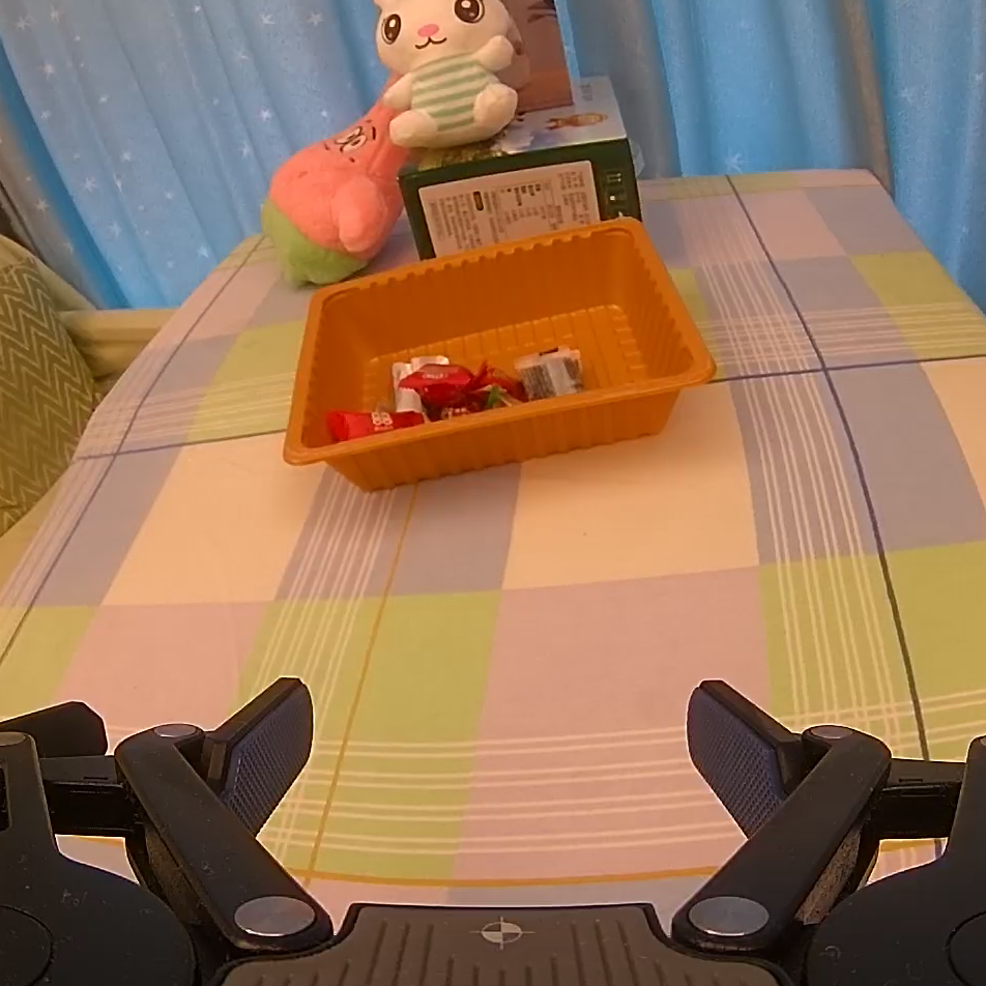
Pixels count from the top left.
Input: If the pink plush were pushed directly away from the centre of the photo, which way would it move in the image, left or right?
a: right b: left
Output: b
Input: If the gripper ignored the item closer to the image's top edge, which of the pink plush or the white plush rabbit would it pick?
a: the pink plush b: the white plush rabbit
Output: a
